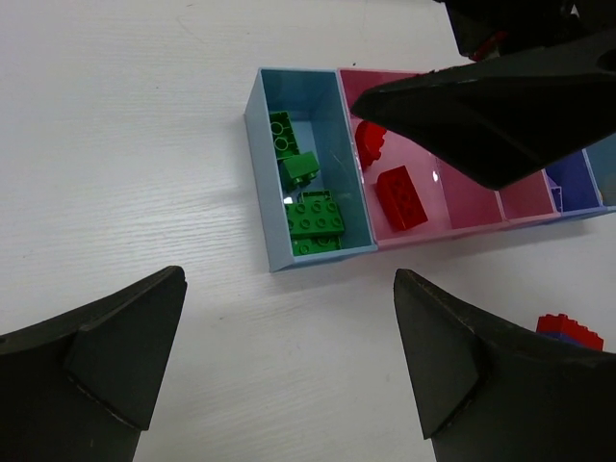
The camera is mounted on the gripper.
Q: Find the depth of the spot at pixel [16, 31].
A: 13.0 in
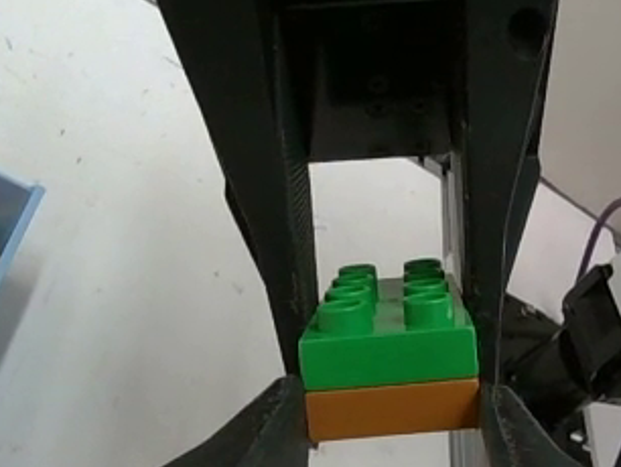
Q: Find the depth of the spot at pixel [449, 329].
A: 5.5 in
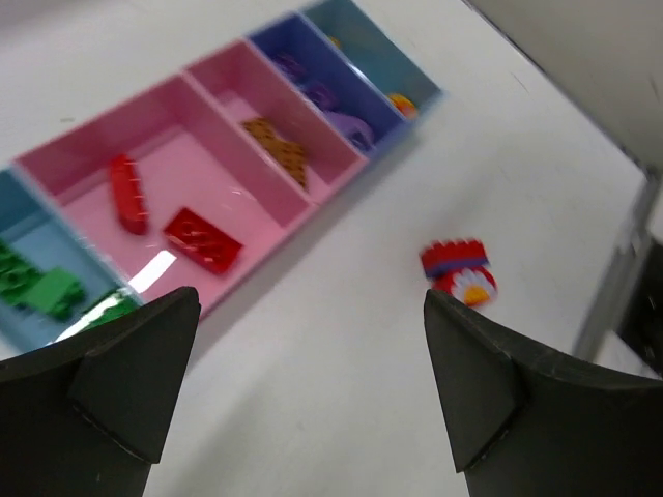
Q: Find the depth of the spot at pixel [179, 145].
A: 15.6 in
